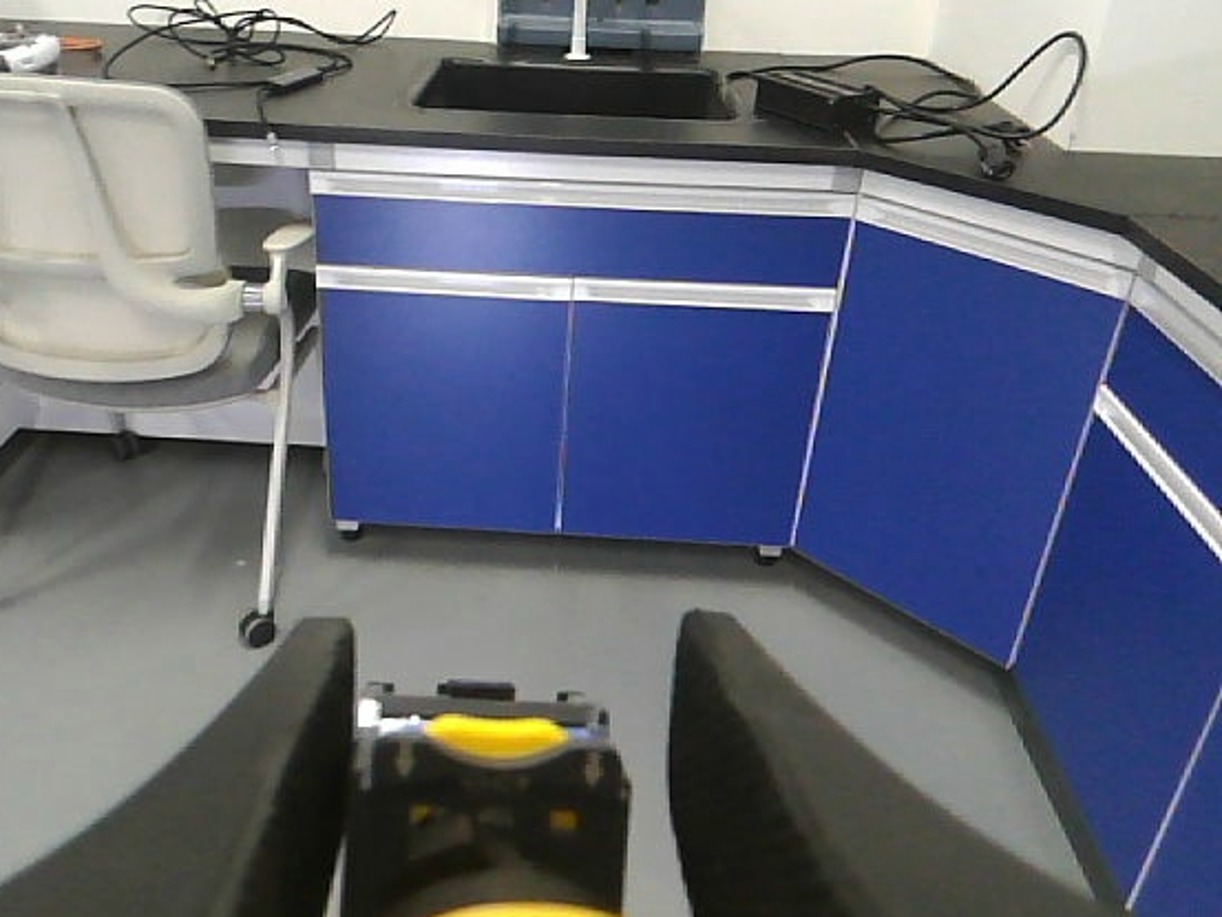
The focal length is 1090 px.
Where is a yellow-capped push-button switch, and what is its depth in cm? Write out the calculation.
Position in the image: (482, 736)
Opposite edges: (427, 734), (563, 741)
Apparent span = √((563 − 427)² + (741 − 734)²) = 136 px
Actual span ≈ 1.3 cm
Depth = focal length × actual span ÷ apparent span = 1090 × 1.3 ÷ 136 = 10.4 cm
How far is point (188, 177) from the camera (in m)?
1.405
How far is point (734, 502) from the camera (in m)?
1.830
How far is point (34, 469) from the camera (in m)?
2.170
